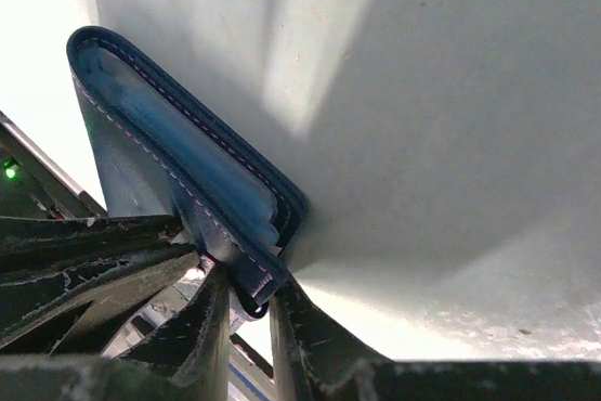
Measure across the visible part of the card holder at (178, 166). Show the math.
Real span ≈ 6.9 cm
Edges: (76, 91), (289, 273)
Span in the image = sqrt((289 - 76)^2 + (273 - 91)^2) = 280 px
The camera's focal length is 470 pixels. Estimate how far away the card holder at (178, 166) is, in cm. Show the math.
Depth = focal length * real span / span in the image = 470 * 6.9 / 280 = 11.6 cm
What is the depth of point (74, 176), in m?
0.283
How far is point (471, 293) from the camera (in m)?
0.088
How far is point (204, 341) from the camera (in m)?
0.084
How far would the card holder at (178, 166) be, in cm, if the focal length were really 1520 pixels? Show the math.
Depth = focal length * real span / span in the image = 1520 * 6.9 / 280 = 37.5 cm
